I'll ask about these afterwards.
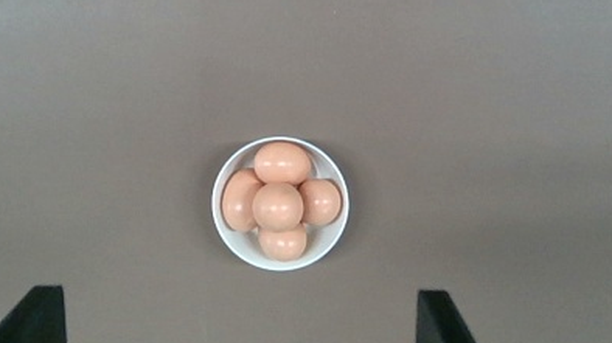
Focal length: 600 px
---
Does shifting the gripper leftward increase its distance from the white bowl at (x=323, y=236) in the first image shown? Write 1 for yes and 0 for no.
1

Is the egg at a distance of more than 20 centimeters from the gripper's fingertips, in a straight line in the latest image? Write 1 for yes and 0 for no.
1

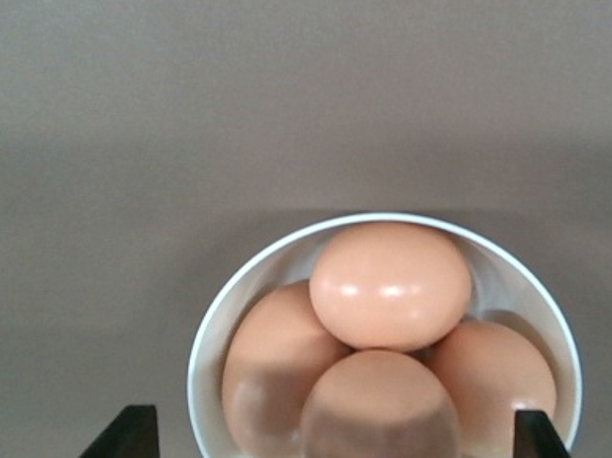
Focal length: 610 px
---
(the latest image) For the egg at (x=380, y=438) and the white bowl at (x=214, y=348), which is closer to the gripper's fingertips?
The egg

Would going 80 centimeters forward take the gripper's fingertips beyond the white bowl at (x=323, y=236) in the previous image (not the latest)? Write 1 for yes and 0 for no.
1

